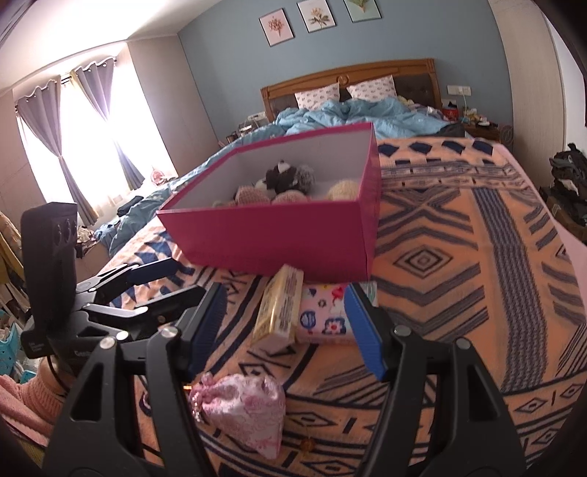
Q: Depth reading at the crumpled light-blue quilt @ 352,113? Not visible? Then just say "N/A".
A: Approximately 1379 millimetres.
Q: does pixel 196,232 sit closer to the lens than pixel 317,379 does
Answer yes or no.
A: No.
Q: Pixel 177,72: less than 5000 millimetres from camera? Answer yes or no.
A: Yes.
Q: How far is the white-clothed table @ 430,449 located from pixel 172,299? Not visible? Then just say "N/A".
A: N/A
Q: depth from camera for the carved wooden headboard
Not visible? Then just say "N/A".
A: Approximately 1654 millimetres.
